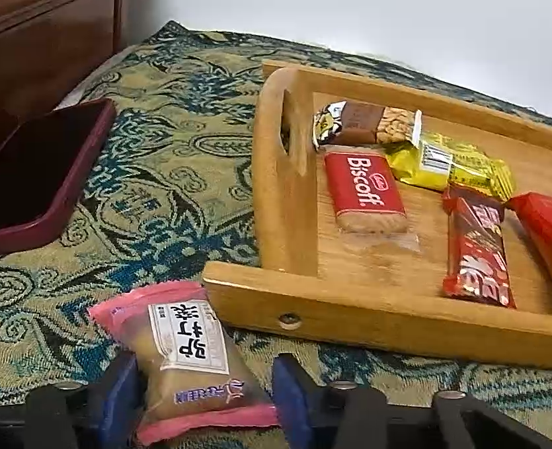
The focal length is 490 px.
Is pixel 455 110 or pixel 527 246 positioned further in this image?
pixel 455 110

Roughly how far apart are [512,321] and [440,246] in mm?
70

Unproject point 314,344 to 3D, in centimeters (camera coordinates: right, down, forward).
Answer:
(1.6, 4.7, 19.3)

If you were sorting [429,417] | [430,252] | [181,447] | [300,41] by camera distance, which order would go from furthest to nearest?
[300,41] → [430,252] → [181,447] → [429,417]

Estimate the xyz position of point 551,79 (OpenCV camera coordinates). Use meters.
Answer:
(0.422, -0.219, 0.646)

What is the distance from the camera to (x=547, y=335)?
0.593 ft

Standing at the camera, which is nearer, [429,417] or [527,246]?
[429,417]

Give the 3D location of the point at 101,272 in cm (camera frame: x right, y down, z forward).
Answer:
(-7.8, 2.2, 21.4)

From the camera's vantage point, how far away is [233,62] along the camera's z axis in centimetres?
47.2

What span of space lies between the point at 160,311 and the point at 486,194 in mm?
204

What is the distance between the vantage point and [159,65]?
463 millimetres

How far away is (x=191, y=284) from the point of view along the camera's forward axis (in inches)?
7.31

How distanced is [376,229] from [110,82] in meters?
0.282

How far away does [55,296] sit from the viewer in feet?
0.651

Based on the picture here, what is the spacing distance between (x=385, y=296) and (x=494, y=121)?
288mm

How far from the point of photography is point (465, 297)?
198 mm

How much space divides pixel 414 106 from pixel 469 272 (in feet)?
0.736

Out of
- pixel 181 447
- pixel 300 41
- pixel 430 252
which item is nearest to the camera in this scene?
pixel 181 447

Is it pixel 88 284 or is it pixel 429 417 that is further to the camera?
pixel 88 284

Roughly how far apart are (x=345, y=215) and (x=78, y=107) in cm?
23.2

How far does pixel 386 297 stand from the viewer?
17.9 centimetres

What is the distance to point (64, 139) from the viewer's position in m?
0.306

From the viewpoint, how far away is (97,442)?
9.1 centimetres
